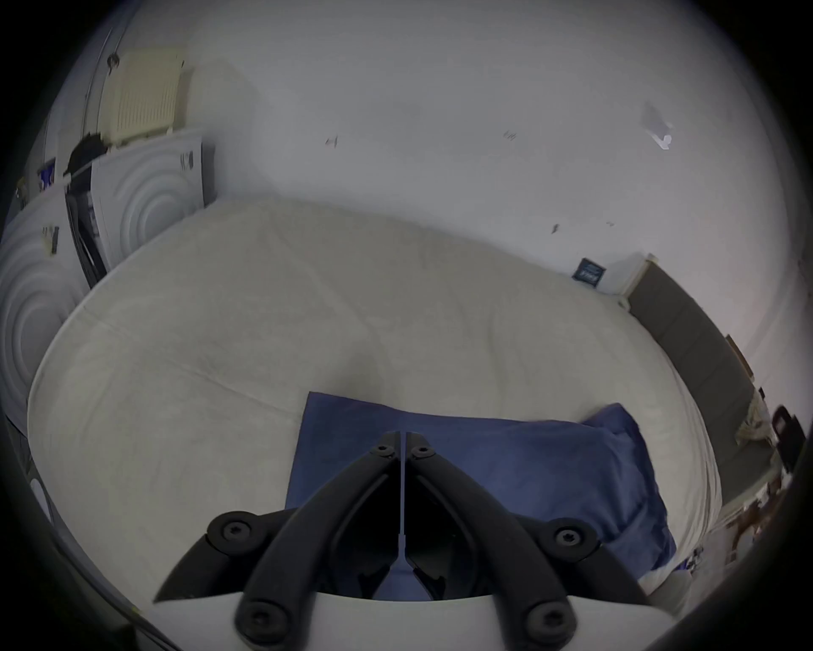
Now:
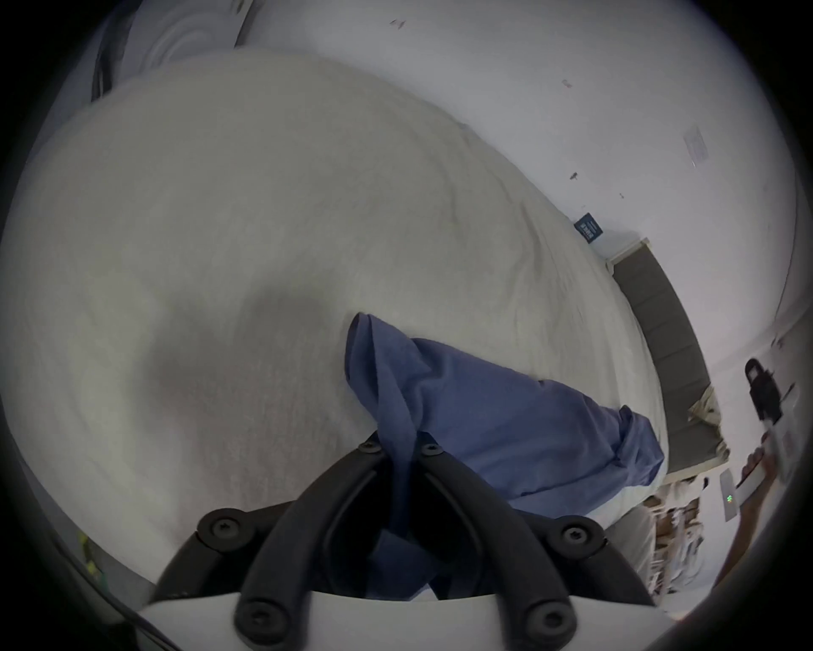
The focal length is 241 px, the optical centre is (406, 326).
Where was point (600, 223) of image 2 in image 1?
[600, 262]
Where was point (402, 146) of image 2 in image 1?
[328, 342]
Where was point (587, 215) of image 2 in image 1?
[583, 260]
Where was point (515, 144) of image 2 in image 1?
[486, 222]
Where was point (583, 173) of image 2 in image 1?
[564, 221]
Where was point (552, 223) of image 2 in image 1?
[536, 311]
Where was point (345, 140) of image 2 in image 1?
[270, 370]
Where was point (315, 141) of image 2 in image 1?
[245, 385]
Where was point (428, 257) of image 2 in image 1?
hidden
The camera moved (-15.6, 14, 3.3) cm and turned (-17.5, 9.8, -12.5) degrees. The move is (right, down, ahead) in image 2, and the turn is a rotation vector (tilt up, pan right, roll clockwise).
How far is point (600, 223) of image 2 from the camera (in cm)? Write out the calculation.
In image 1: (600, 262)
Lens distortion: too large to triangulate
Estimated depth ≈ 93.3 cm
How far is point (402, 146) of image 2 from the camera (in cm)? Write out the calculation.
In image 1: (328, 342)
Lens distortion: too large to triangulate
Estimated depth ≈ 27.1 cm
